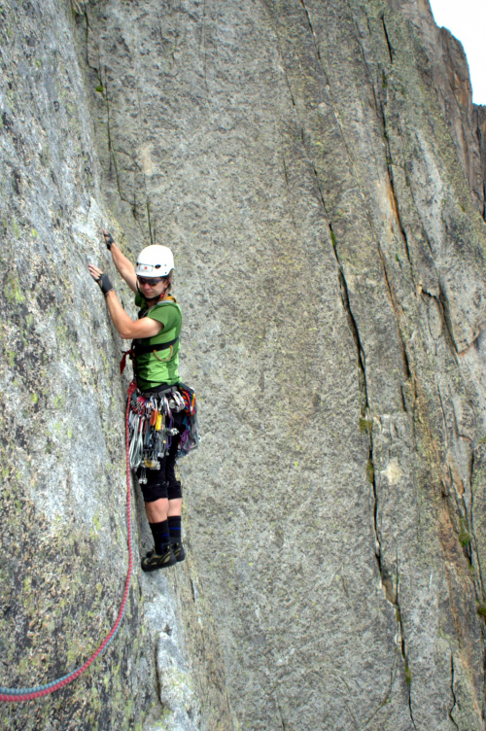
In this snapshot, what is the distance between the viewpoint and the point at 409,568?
20.5 ft

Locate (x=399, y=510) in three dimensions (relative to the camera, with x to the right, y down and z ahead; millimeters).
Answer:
(1826, 1700, 6227)

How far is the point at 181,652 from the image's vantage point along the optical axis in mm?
4281

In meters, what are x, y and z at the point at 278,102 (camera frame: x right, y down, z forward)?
(0.42, -3.08, 6.24)

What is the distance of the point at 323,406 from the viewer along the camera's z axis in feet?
19.8

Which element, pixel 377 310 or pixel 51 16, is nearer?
pixel 51 16

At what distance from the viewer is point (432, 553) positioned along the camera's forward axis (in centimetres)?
646

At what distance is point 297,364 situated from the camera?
5973 mm

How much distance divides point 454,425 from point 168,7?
603cm

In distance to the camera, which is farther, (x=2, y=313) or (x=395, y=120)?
(x=395, y=120)

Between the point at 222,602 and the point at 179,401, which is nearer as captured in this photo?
the point at 179,401

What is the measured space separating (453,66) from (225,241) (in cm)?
576

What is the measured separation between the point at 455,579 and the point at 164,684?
4.17 metres

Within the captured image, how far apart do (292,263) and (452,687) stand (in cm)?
543

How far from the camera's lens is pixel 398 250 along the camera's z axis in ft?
22.2

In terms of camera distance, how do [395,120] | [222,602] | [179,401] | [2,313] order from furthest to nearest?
[395,120], [222,602], [179,401], [2,313]

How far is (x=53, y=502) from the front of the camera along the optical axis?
310 cm

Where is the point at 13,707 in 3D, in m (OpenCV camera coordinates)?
(-1.13, 1.68, 2.62)

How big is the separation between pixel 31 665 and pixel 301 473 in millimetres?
3585

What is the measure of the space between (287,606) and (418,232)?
4.86m

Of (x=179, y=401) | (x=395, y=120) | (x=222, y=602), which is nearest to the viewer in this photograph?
(x=179, y=401)

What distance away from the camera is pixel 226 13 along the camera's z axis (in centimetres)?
612

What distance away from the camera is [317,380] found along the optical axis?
603 centimetres
